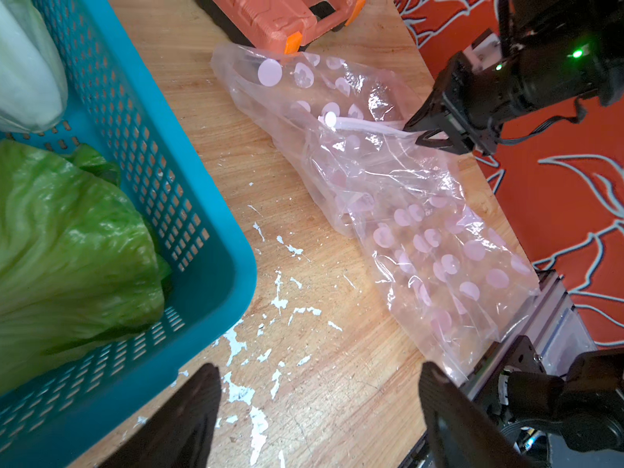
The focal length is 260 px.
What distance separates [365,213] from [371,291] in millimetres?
96

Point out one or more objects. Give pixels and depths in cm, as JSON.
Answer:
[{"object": "teal basket", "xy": [199, 226], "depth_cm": 17.3}]

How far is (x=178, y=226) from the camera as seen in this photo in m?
0.196

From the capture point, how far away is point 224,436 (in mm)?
220

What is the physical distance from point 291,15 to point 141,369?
0.365 m

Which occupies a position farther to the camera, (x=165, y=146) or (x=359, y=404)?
(x=359, y=404)

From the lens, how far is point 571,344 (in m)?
0.480

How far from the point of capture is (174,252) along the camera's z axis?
219mm

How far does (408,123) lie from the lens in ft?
1.127

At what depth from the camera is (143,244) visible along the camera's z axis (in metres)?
0.145

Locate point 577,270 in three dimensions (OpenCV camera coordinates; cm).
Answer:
(52.7, 6.8, 50.7)

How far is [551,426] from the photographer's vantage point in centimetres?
32.1

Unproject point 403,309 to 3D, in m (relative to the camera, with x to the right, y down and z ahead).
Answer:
(0.117, 0.090, 0.334)

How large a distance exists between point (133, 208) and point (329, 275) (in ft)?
0.677

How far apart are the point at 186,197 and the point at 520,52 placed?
31.2cm

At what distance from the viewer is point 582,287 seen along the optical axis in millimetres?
508

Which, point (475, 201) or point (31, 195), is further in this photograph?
point (475, 201)

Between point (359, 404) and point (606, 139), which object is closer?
point (359, 404)
